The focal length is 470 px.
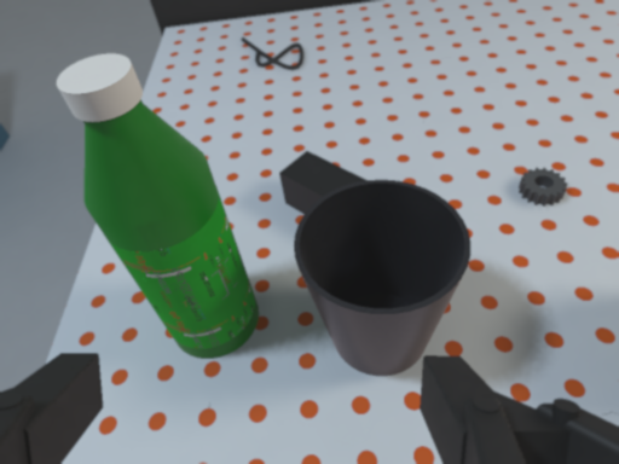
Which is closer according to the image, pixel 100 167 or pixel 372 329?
pixel 100 167

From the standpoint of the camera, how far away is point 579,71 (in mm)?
482

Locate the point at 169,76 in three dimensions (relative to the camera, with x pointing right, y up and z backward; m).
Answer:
(-0.169, 0.188, -0.566)

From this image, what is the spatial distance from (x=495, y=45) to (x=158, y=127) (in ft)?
1.504

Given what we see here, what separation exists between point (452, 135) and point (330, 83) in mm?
155

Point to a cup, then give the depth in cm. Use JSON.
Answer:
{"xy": [381, 268], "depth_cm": 31.2}

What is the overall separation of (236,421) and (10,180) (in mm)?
1755

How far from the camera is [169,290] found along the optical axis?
0.252 m

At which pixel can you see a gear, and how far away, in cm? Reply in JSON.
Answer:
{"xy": [547, 192], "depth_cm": 36.2}

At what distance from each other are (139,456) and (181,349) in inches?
2.69

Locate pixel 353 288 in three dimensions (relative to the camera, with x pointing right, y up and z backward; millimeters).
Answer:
(30, -38, -320)

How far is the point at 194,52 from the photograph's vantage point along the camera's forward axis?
600 mm

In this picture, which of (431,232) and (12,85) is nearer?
(431,232)

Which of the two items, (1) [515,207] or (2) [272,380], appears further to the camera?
(1) [515,207]

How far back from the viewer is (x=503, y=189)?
15.17 inches

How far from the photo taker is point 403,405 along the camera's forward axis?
10.97 inches

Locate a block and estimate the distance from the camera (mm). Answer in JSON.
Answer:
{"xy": [312, 180], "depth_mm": 365}

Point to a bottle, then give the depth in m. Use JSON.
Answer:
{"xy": [160, 210], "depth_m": 0.212}

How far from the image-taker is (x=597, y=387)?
274mm

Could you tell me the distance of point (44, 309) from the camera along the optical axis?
127.8cm

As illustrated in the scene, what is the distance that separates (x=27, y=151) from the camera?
1784 mm
